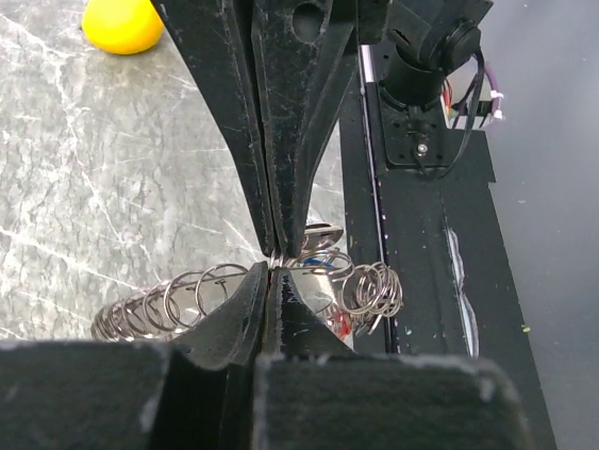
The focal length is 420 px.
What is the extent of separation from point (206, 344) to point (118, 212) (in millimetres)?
357

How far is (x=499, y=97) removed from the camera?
0.476m

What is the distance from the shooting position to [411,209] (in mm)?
414

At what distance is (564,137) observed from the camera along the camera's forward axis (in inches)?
18.26

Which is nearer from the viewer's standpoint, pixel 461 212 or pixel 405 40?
pixel 405 40

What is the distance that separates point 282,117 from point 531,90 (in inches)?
19.20

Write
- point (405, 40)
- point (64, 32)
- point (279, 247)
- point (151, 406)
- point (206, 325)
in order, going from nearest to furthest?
point (151, 406)
point (206, 325)
point (279, 247)
point (405, 40)
point (64, 32)

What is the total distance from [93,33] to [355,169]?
1.069 ft

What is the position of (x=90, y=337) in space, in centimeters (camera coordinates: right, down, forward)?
(-17.4, 9.4, 34.2)

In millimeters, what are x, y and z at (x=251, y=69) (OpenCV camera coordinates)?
(-12, -39, 105)

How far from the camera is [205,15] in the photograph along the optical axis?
0.311ft

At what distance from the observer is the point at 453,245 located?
39.8 centimetres

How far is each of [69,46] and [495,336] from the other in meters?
0.556

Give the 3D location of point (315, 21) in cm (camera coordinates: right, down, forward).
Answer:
(0.4, -4.6, 9.4)

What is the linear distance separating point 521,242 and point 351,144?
19.5 cm

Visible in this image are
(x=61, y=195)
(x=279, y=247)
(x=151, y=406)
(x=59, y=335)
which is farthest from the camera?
(x=61, y=195)

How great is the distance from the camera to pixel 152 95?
0.461 meters

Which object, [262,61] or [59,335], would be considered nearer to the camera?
[262,61]

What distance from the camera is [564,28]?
1.778 feet

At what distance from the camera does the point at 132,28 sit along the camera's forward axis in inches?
17.70

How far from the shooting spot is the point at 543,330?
1.211ft

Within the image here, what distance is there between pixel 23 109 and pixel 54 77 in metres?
0.052
